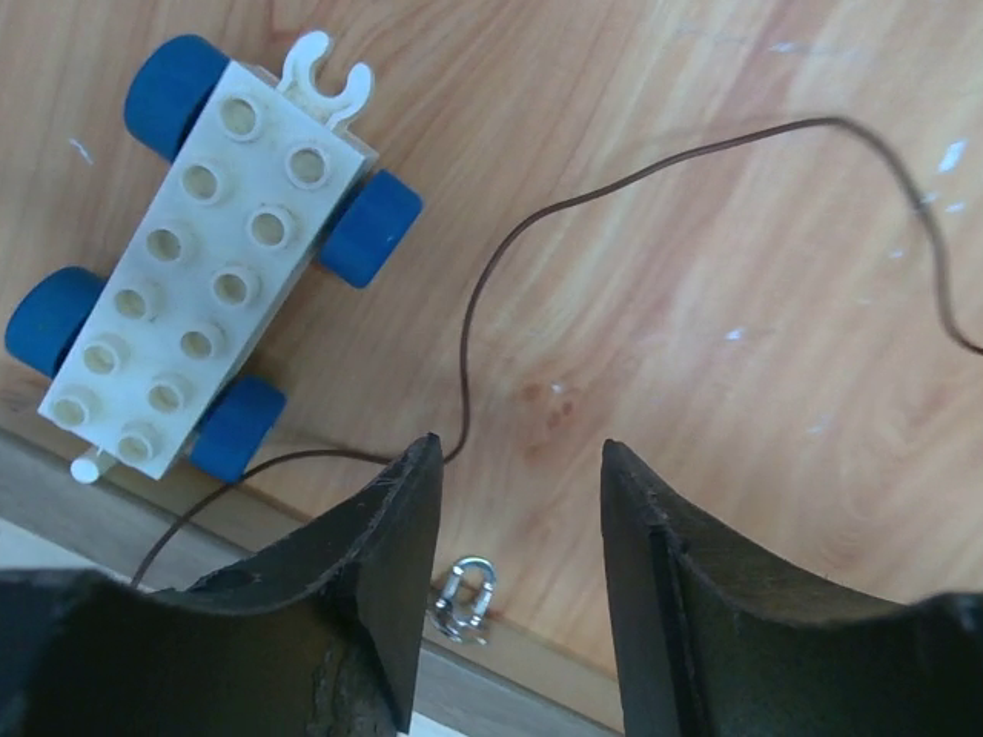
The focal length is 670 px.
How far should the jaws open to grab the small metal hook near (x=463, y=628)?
Around 16 mm
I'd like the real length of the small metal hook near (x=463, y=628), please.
Around 24 mm
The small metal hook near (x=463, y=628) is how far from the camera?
Around 203 mm
